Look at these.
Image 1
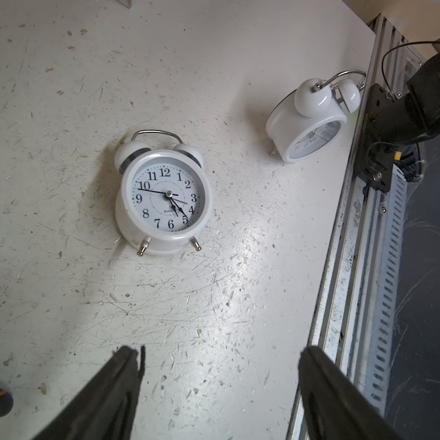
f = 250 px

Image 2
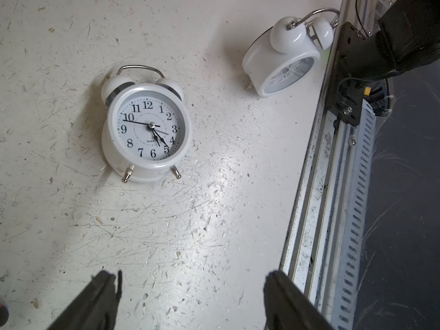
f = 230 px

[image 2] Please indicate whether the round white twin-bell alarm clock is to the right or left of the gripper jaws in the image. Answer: left
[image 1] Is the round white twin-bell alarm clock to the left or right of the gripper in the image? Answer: right
